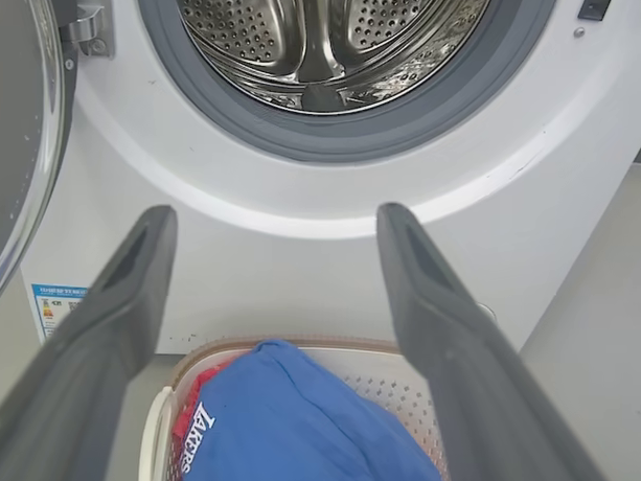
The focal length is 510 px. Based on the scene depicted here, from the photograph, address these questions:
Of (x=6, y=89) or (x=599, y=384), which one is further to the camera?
(x=599, y=384)

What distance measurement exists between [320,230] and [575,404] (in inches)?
17.47

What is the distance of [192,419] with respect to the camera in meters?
0.474

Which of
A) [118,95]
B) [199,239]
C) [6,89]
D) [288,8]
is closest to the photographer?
[6,89]

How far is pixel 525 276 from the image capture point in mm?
606

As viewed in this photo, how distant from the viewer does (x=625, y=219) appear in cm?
107.9

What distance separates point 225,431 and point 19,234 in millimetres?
270

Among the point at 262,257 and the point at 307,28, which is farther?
the point at 307,28

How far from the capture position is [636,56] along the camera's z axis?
0.435 m

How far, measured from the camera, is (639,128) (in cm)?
48.4

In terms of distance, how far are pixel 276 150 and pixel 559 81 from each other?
26.6 centimetres

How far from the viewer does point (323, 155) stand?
1.615ft

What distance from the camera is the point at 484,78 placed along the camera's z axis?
0.459 metres

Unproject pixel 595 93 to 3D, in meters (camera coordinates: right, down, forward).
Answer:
(0.246, -0.132, 0.463)

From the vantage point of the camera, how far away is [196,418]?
1.554 feet

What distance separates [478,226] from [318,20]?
0.434 metres

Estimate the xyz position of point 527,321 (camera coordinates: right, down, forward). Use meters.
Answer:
(0.253, 0.099, 0.663)

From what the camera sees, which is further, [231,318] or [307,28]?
[307,28]

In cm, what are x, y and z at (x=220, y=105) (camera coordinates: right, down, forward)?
(-9.2, -12.2, 44.9)

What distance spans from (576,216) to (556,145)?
0.332ft

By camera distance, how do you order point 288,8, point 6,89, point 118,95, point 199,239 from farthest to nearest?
point 288,8
point 199,239
point 118,95
point 6,89

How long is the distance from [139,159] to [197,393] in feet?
0.761

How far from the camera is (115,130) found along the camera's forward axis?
443 mm
